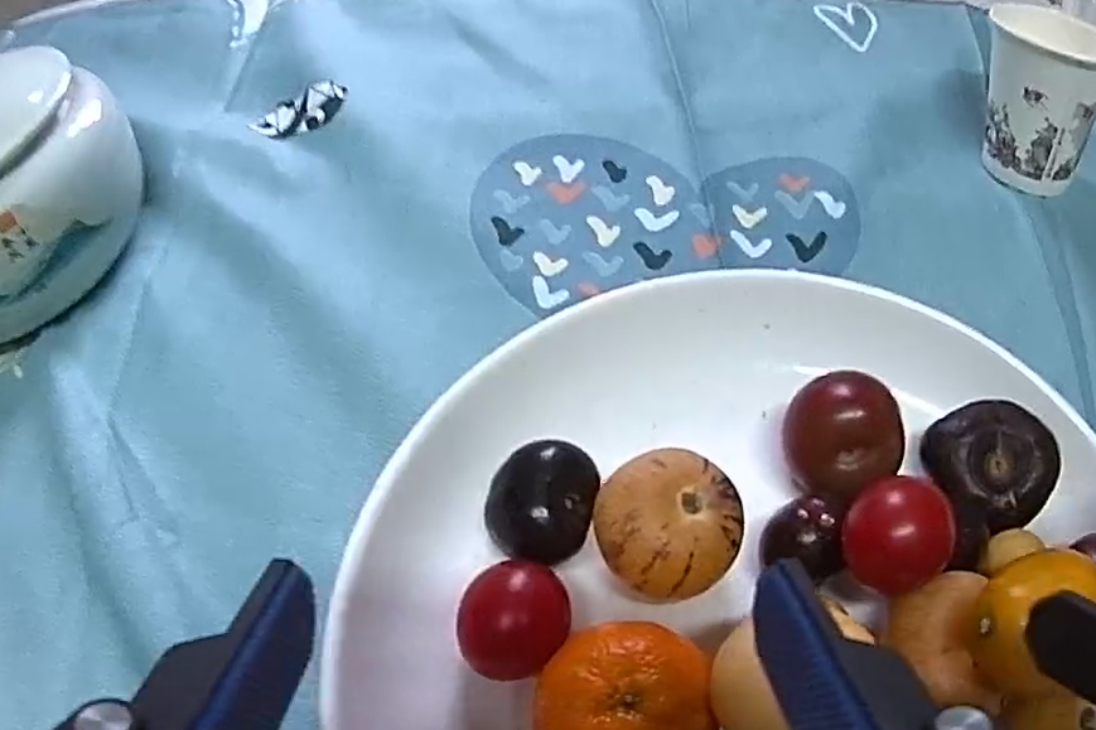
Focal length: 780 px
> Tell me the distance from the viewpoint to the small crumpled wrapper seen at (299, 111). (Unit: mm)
approximately 353 mm
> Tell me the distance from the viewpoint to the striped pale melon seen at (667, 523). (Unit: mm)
approximately 193 mm
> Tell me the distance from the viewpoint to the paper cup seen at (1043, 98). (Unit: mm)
approximately 291 mm
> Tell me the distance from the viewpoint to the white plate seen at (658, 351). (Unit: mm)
approximately 247 mm
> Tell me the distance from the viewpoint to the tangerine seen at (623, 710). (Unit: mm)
approximately 161 mm
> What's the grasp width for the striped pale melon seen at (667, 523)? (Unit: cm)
approximately 4.1 cm
